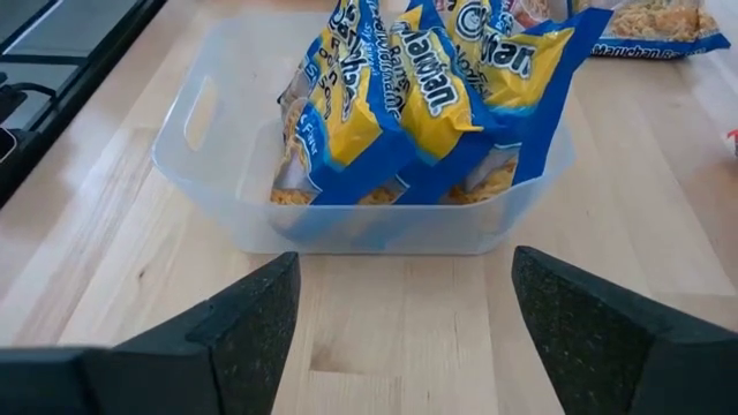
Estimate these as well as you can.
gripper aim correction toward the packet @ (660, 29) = 0.241 m right / 0.088 m up
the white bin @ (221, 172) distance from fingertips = 0.199 m
